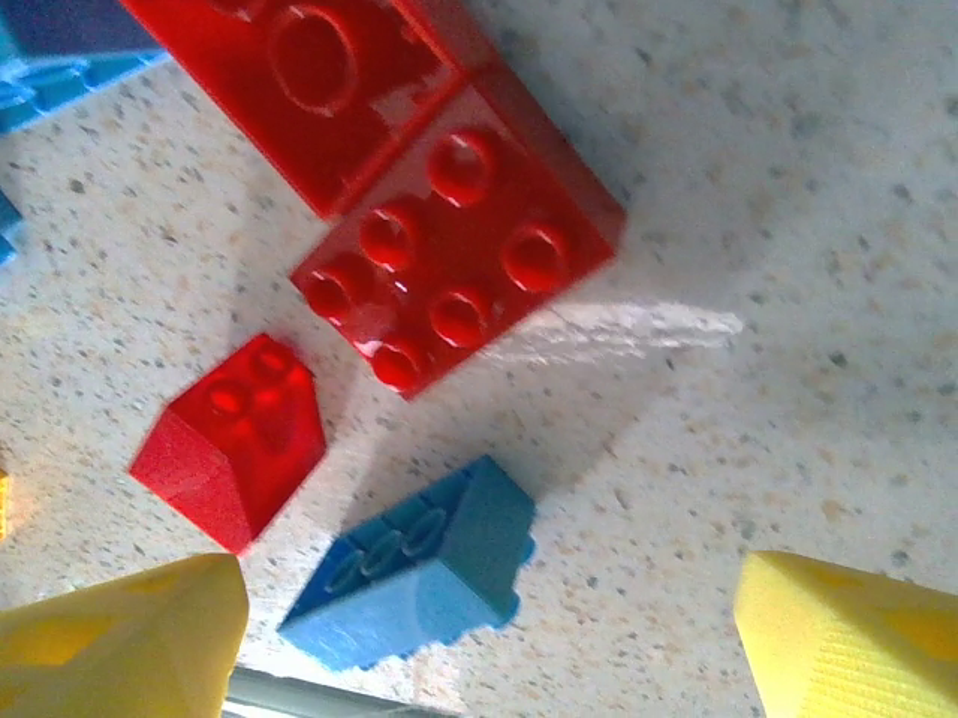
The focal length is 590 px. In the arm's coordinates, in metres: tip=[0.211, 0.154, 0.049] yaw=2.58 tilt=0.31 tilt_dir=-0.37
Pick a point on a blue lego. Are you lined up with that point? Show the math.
Blue lego: at (421, 575)
Spot straight below the gripper: (545, 433)
Error right in the picture ≈ -0.017 m
Error up in the picture ≈ -0.016 m
Picture right, in the arm's axes = (cos(yaw), sin(yaw)) = (cos(2.58), sin(2.58)) = (-0.846, 0.533)
Picture up, in the arm's axes = (-sin(yaw), cos(yaw)) = (-0.533, -0.846)
Move = error right × picture right + error up × picture up = -0.017 × (-0.846, 0.533) + (-0.016) × (-0.533, -0.846) = (0.023, 0.004) m
Goal = tip + move = (0.211, 0.154) + (0.023, 0.004) = (0.234, 0.158) m
Distance to move = √(0.023² + 0.004²) = 0.023 m
Lined up (within 0.02 m)? 0.023 ≥ 0.02, so no
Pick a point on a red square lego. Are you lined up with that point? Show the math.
Red square lego: at (324, 81)
Spot straight below the gripper: (545, 433)
Error right in the picture ≈ -0.029 m
Error up in the picture ≈ 0.071 m
Picture right, in the arm's axes = (cos(yaw), sin(yaw)) = (cos(2.58), sin(2.58)) = (-0.846, 0.533)
Picture up, in the arm's axes = (-sin(yaw), cos(yaw)) = (-0.533, -0.846)
Move = error right × picture right + error up × picture up = -0.029 × (-0.846, 0.533) + 0.071 × (-0.533, -0.846) = (-0.013, -0.076) m
Goal = tip + move = (0.211, 0.154) + (-0.013, -0.076) = (0.198, 0.078) m
Distance to move = √((-0.013)² + (-0.076)²) = 0.077 m
Lined up (within 0.02 m)? 0.077 ≥ 0.02, so no
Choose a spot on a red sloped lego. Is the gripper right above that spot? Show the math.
Red sloped lego: at (228, 452)
Spot straight below the gripper: (545, 433)
Error right in the picture ≈ -0.058 m
Error up in the picture ≈ 0.005 m (measured in the arm's xy plane; from this camera angle, the point appears below the landing spot)
Picture right, in the arm's axes = (cos(yaw), sin(yaw)) = (cos(2.58), sin(2.58)) = (-0.846, 0.533)
Picture up, in the arm's axes = (-sin(yaw), cos(yaw)) = (-0.533, -0.846)
Move = error right × picture right + error up × picture up = -0.058 × (-0.846, 0.533) + 0.005 × (-0.533, -0.846) = (0.046, -0.035) m
Goal = tip + move = (0.211, 0.154) + (0.046, -0.035) = (0.257, 0.119) m
Distance to move = √(0.046² + (-0.035)²) = 0.058 m
Lined up (within 0.02 m)? 0.058 ≥ 0.02, so no
